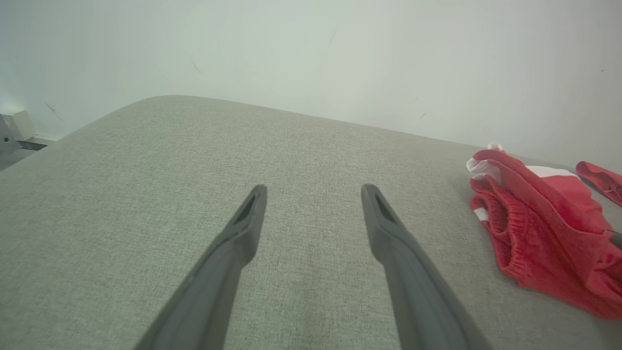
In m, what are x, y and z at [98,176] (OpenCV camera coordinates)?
(-0.218, -0.009, 0.232)

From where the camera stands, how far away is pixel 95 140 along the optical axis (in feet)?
0.944

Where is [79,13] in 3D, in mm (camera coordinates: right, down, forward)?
(-541, -404, 502)

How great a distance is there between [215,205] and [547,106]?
2.688 ft

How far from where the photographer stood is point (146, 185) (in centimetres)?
22.9

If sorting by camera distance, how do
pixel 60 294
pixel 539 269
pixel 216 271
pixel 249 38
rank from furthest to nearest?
pixel 249 38 > pixel 539 269 > pixel 60 294 > pixel 216 271

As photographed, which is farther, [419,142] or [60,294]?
[419,142]

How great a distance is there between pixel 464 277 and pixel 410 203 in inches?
3.46

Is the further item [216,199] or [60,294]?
[216,199]

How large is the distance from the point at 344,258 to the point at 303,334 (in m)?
0.067

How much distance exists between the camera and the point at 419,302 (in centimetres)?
6.0

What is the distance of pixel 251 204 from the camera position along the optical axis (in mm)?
96

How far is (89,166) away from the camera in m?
0.242

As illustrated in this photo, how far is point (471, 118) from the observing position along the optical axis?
1.984 ft

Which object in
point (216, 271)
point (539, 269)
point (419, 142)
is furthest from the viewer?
point (419, 142)

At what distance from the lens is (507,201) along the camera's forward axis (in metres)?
0.222

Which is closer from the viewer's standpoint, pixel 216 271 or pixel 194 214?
pixel 216 271

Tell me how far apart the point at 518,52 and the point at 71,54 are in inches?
43.00

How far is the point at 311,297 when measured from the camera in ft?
0.563

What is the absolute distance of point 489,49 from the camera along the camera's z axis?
517mm

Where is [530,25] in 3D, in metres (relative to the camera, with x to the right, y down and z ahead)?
(0.488, -0.357, 0.482)

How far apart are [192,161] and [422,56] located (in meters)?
0.550

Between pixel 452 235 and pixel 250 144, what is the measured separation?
25.9cm
